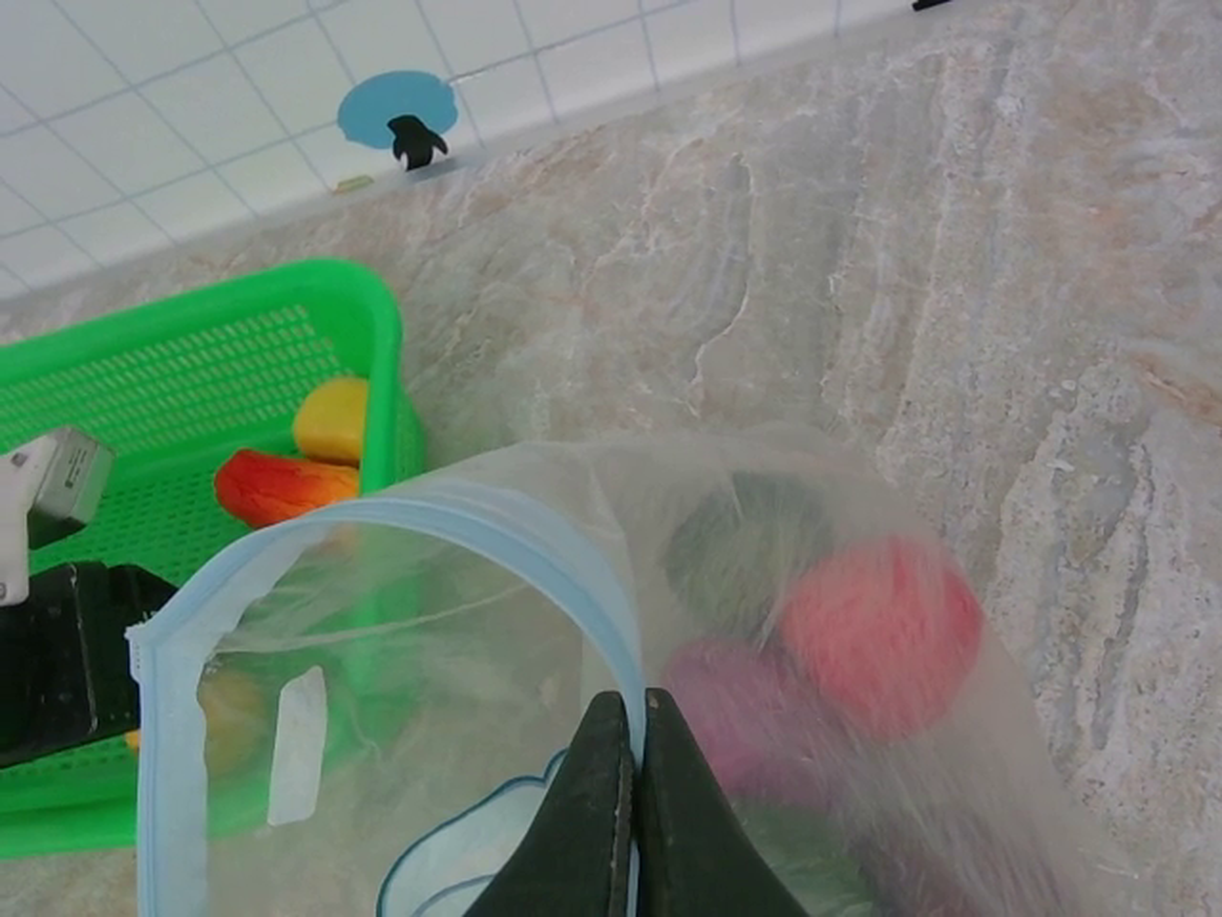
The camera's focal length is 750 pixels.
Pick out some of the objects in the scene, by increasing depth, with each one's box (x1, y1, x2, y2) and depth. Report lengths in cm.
dark green object: [733, 800, 880, 917]; 27.4 cm
purple ball: [661, 640, 844, 810]; 29.3 cm
red ball: [781, 537, 983, 739]; 29.9 cm
dark green object: [664, 472, 836, 638]; 33.8 cm
red orange toy pepper: [214, 449, 359, 527]; 39.0 cm
yellow toy fruit: [292, 376, 369, 466]; 39.8 cm
green plastic basket: [0, 260, 424, 858]; 43.9 cm

